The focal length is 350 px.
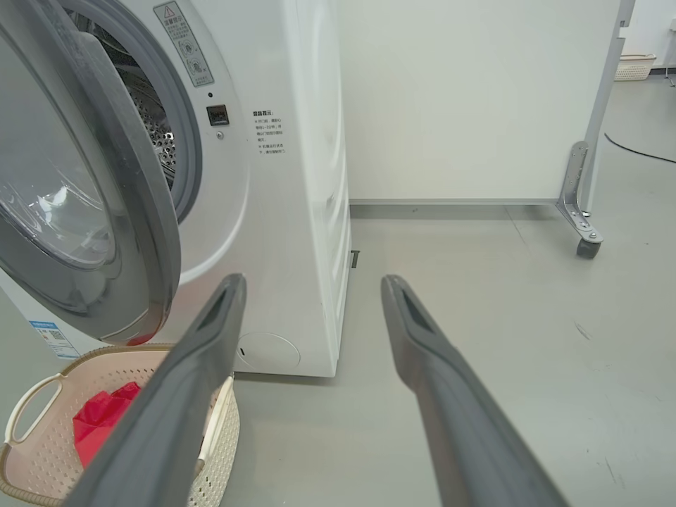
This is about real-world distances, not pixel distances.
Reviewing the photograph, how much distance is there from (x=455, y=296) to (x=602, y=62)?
57.7cm

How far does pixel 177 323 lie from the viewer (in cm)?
52.4

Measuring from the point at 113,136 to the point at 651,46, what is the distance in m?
3.32

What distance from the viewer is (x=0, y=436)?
1.726 feet

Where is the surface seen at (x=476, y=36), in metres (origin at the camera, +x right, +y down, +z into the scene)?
(0.290, -0.458, 0.753)

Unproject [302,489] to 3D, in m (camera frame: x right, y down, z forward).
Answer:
(-0.048, 0.320, 0.464)

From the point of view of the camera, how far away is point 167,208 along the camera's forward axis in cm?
25.1

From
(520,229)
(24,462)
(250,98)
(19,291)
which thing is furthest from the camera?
(520,229)

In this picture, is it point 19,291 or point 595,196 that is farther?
point 595,196

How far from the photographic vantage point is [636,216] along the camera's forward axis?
995mm

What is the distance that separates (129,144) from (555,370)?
691 millimetres

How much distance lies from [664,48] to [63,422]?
3.54m

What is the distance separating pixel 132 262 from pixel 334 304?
1.119ft

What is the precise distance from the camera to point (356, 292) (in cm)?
79.5

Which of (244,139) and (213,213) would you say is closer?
(244,139)

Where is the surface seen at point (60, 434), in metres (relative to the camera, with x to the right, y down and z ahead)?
(-0.395, 0.260, 0.444)

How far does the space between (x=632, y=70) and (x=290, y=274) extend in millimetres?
2942

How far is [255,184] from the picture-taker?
1.239ft

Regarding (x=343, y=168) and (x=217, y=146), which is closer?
(x=217, y=146)

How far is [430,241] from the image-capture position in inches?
37.49

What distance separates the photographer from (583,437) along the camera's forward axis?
516mm

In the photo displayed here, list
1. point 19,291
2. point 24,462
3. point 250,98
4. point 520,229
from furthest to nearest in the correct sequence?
point 520,229 > point 19,291 > point 24,462 > point 250,98

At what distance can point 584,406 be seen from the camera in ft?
1.82
